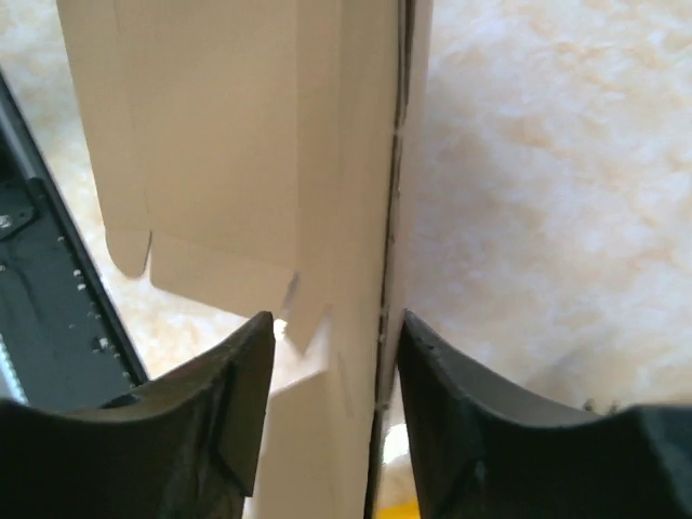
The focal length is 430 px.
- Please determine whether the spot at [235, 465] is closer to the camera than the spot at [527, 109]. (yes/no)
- Yes
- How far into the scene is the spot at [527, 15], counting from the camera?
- 411 mm
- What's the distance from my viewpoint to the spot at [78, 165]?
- 474 mm
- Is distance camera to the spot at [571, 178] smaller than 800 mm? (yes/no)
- Yes
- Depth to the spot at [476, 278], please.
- 398 mm
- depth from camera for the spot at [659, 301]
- 372 mm
